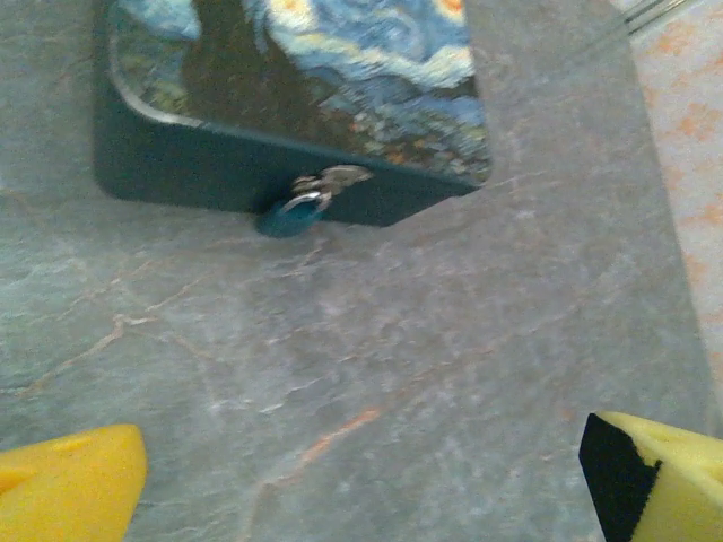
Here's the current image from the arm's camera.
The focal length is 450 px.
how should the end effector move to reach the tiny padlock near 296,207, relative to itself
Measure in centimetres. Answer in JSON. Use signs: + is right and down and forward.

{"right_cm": -3.1, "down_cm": -0.9, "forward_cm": 12.9}

